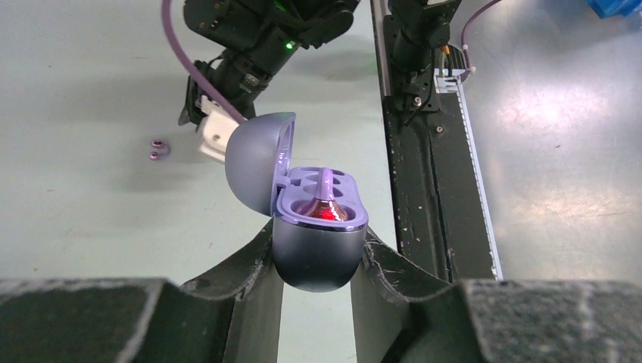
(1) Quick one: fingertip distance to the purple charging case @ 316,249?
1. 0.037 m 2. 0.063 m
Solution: 2.
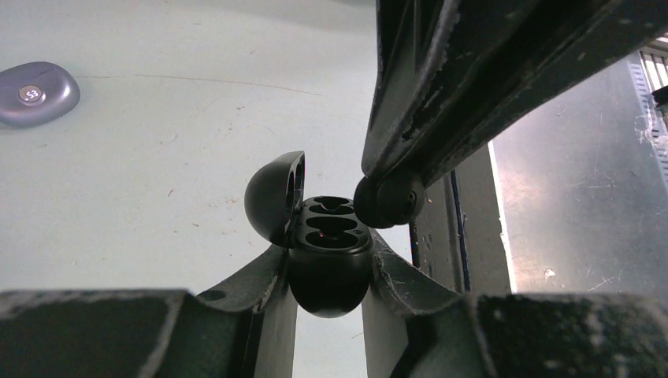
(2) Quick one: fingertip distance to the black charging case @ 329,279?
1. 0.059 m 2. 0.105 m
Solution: 1.
